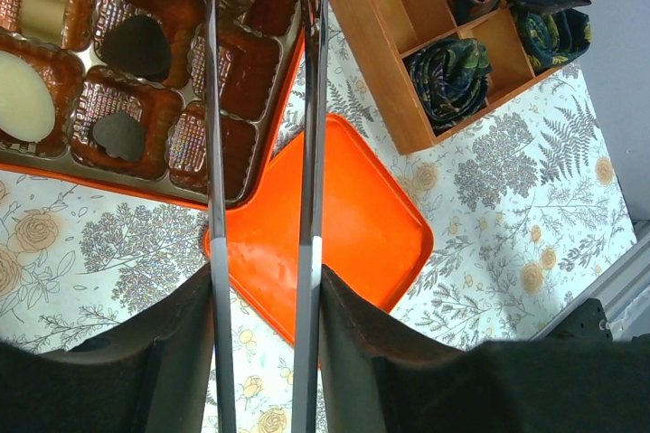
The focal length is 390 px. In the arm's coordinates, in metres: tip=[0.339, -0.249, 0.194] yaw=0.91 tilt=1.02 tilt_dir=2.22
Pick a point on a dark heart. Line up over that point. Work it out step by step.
Dark heart: at (119, 136)
Spot straight below the gripper: (182, 264)
Error right in the picture ≈ -0.054 m
Error up in the picture ≈ 0.063 m
Picture right, in the arm's axes = (cos(yaw), sin(yaw)) = (cos(0.91), sin(0.91)) = (0.614, 0.790)
Picture up, in the arm's axes = (-sin(yaw), cos(yaw)) = (-0.790, 0.614)
Move = error right * picture right + error up * picture up = -0.054 * (0.614, 0.790) + 0.063 * (-0.790, 0.614) = (-0.083, -0.004) m
Target = tip + move = (0.339, -0.249) + (-0.083, -0.004) = (0.256, -0.253) m
Length of the move = sqrt((-0.083)^2 + (-0.004)^2) = 0.083 m
Already lined up (within 0.02 m)? 0.083 >= 0.02, so no
